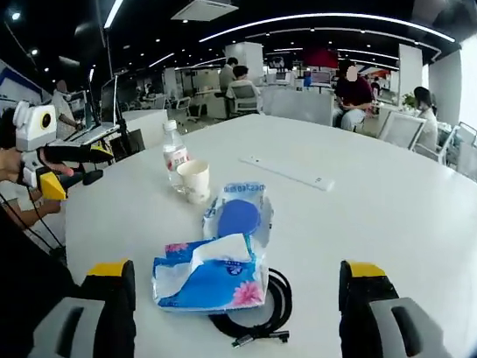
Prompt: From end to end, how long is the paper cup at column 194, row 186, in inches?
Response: 3.9 inches

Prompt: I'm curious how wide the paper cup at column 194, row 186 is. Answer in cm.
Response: 5.6 centimetres

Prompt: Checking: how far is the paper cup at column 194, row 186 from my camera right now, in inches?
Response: 15.1 inches

